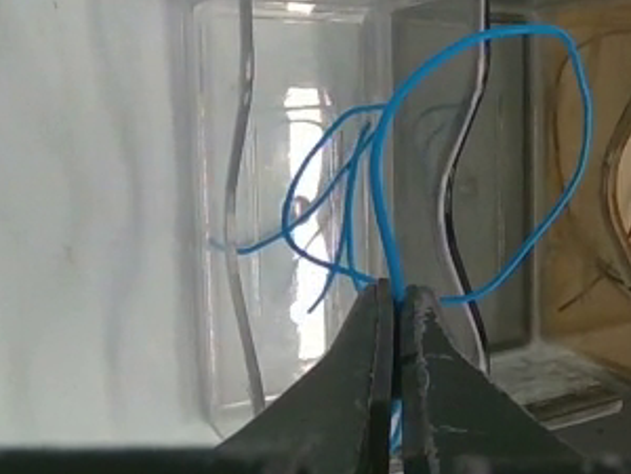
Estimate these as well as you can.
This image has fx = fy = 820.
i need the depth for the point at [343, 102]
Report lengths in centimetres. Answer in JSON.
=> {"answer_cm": 31}
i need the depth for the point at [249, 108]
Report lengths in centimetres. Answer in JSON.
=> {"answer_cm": 29}
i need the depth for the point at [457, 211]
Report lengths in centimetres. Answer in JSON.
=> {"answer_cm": 34}
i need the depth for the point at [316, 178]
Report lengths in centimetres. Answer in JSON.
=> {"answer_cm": 31}
